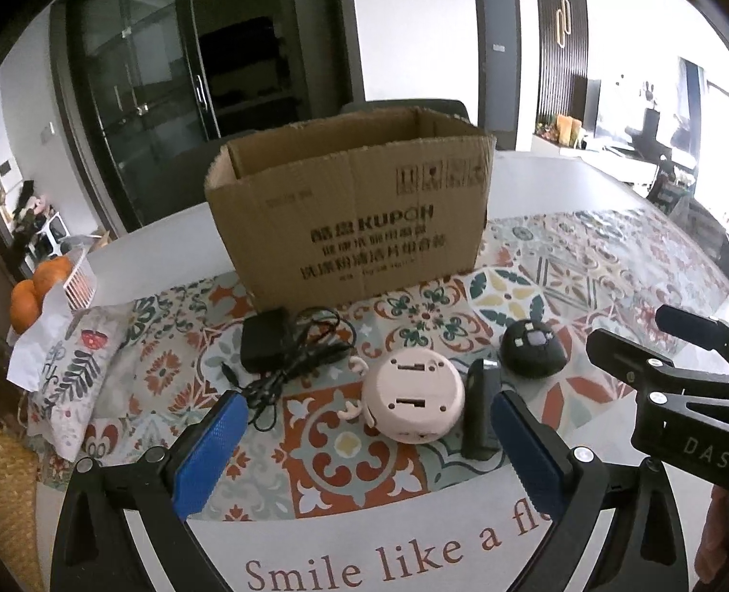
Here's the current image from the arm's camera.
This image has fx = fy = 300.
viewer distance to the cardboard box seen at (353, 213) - 22.1 cm
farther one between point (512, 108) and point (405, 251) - point (512, 108)
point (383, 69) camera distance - 106.0 cm
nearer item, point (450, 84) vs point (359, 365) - point (359, 365)
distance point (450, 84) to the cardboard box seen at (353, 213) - 142.8 cm
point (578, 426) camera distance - 17.2 cm
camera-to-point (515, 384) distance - 20.9 cm
